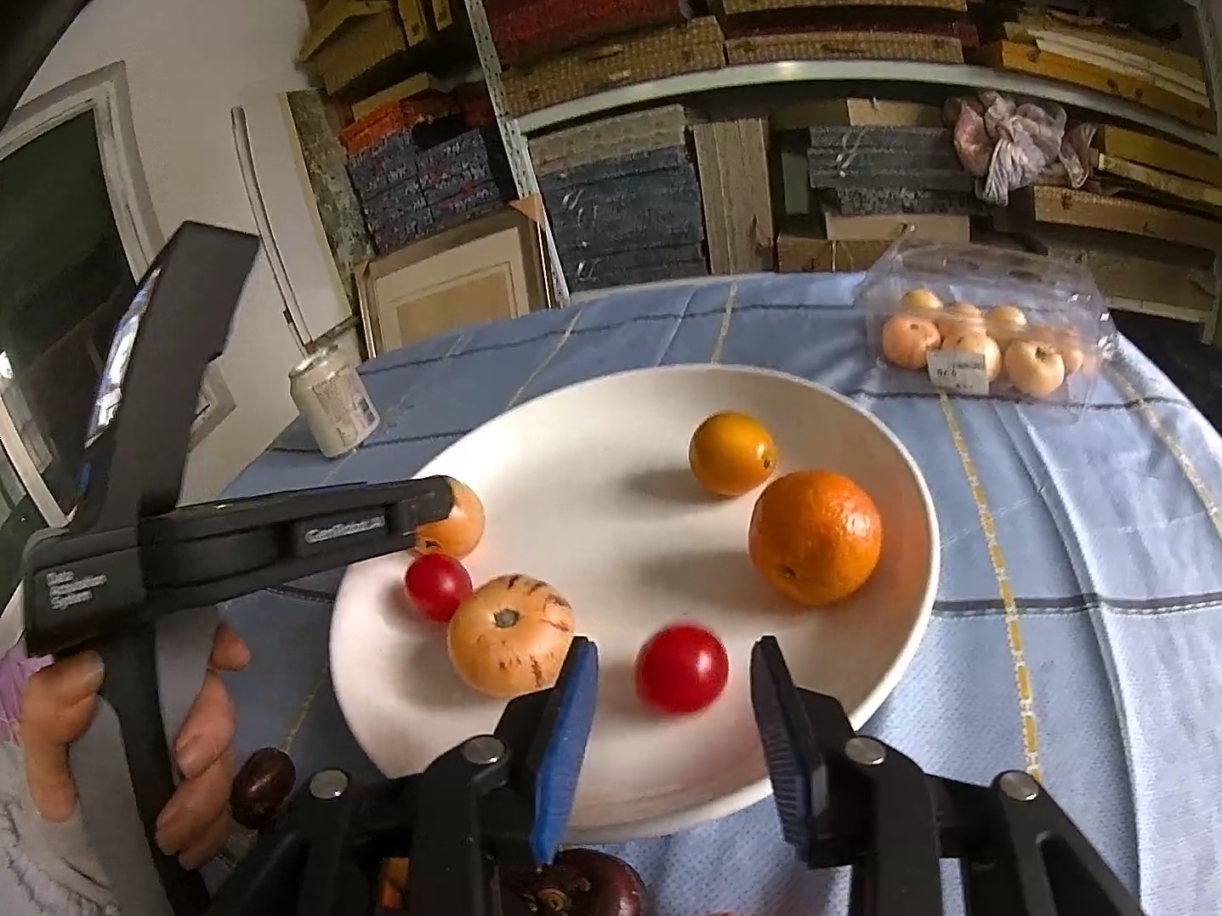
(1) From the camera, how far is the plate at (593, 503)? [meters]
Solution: About 0.266 m from the camera.
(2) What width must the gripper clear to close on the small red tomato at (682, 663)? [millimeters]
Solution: Probably around 30 mm.
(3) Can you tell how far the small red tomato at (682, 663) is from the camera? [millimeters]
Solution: 156 mm or so.
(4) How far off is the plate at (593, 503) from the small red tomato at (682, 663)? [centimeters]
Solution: Roughly 12.9 cm.
